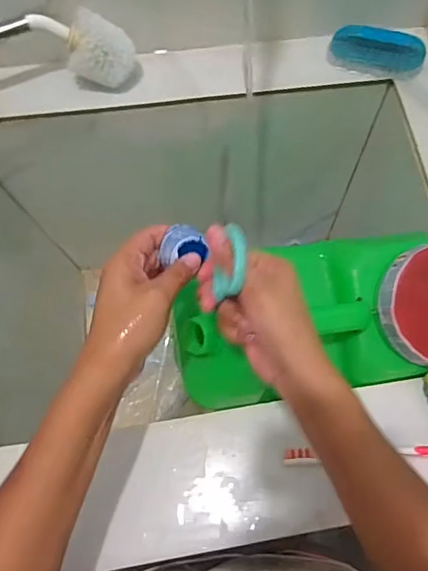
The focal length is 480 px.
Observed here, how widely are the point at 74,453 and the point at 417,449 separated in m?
0.325

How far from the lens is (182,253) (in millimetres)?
374

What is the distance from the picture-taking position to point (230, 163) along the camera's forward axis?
0.749 m

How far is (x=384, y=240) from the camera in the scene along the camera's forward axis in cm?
49.7

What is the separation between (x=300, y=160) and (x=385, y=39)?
0.687 ft

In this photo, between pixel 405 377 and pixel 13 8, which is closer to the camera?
pixel 405 377

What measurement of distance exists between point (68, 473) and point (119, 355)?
88mm

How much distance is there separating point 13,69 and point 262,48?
0.334 meters

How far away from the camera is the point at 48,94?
2.208 ft

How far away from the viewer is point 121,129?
694mm

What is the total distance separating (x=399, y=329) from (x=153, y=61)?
474 mm

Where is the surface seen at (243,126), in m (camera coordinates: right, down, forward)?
(0.047, -0.219, 0.688)

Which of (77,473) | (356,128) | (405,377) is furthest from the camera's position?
(356,128)

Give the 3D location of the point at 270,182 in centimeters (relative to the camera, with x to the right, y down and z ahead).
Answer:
(10.0, -16.8, 80.8)

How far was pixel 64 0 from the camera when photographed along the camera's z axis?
24.31 inches

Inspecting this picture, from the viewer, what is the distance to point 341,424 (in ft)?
1.063

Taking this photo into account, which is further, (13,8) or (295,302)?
(13,8)

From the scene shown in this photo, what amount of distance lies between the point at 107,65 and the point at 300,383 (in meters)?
0.475

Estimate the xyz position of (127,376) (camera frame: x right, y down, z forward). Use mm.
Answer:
(-58, 66, 341)

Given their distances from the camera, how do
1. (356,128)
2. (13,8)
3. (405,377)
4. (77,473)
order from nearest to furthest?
(77,473), (405,377), (13,8), (356,128)

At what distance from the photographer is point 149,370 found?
88.1cm

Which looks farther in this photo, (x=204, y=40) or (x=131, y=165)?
(x=131, y=165)

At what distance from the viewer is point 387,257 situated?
0.481 metres
